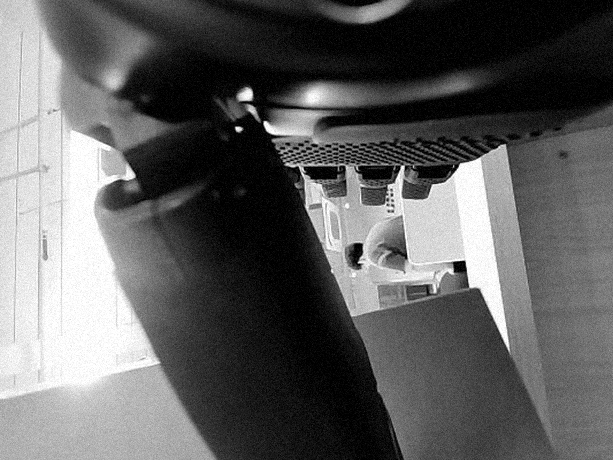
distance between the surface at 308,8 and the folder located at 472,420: 0.161 m.
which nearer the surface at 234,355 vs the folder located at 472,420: The surface at 234,355.
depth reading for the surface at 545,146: 0.245 m.
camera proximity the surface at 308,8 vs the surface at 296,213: The surface at 308,8.
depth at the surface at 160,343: 0.062 m.
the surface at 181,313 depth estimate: 0.059 m.
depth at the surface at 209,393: 0.063 m.
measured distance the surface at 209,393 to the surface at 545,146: 0.279 m.
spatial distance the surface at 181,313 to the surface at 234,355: 0.012 m.
